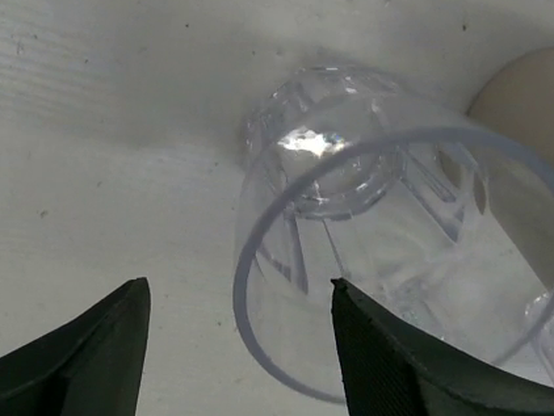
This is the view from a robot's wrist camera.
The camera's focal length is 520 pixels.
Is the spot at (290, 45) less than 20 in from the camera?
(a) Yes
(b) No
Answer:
(a) Yes
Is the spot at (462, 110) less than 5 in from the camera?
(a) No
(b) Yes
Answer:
(a) No
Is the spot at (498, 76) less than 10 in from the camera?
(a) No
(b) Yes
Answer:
(b) Yes
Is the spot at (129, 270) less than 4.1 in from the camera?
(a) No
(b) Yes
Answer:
(a) No
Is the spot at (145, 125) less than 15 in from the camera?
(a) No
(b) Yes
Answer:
(b) Yes
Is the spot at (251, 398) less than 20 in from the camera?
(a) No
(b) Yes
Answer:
(b) Yes
